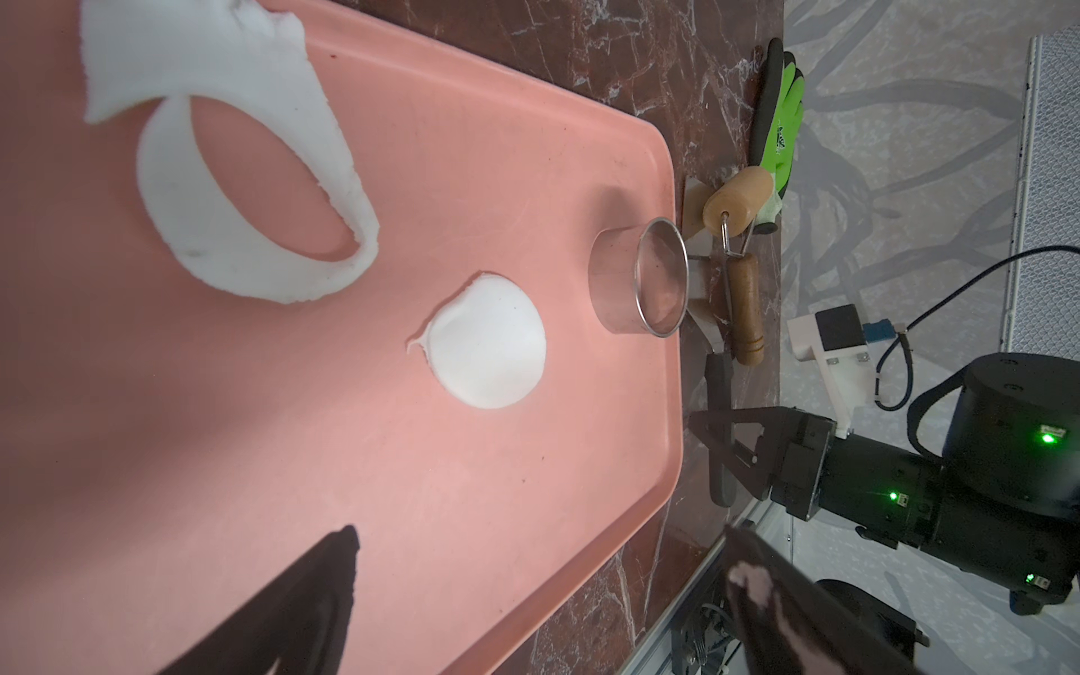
Input: Suppose the lens faces north horizontally: is the pink tray at pixel [215, 425] more to the east or west of the image centre?
Output: west
Input: Which half of the picture (left or right) would you mask so that the part of the pink tray at pixel [215, 425] stays visible?
Output: right
